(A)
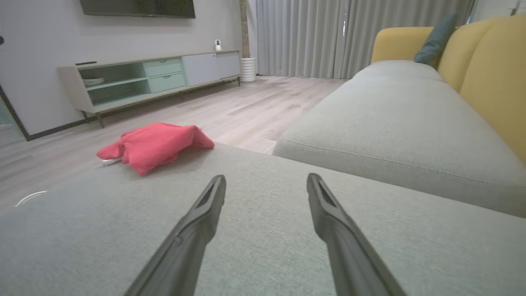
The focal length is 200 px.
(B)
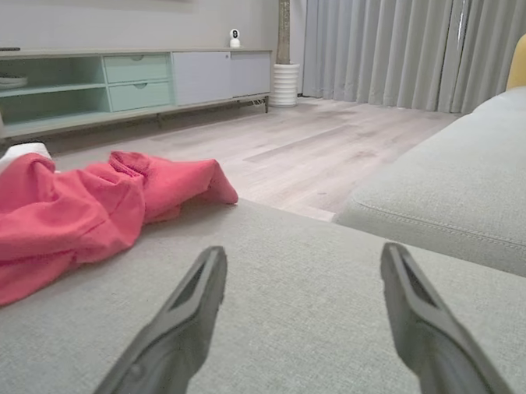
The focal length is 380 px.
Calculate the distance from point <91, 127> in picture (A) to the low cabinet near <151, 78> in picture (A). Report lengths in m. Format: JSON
{"estimate_m": 0.72}
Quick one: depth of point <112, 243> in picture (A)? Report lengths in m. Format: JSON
{"estimate_m": 0.22}
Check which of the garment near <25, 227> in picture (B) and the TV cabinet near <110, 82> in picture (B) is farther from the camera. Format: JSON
{"estimate": "TV cabinet"}
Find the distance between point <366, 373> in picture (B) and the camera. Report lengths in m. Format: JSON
{"estimate_m": 0.21}
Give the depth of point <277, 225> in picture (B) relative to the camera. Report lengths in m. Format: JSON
{"estimate_m": 0.42}
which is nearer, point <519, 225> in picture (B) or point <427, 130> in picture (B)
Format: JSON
{"estimate": "point <519, 225> in picture (B)"}
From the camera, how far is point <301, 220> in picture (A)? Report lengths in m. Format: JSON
{"estimate_m": 0.23}
